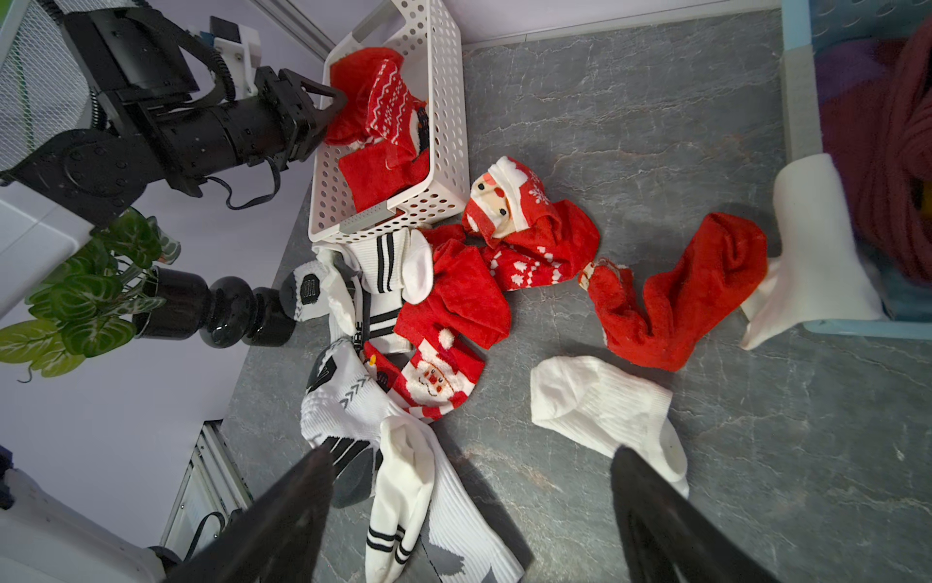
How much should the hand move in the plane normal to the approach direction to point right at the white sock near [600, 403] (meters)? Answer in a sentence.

The gripper should go 0.101 meters to the right and 0.102 meters down.

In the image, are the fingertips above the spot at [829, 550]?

Yes.

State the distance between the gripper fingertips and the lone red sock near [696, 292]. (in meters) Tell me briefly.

About 0.197 meters from the lone red sock near [696, 292].

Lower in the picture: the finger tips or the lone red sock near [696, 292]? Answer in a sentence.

The finger tips are lower in the picture.

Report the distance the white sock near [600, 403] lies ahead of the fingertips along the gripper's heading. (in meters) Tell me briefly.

Roughly 0.125 meters.

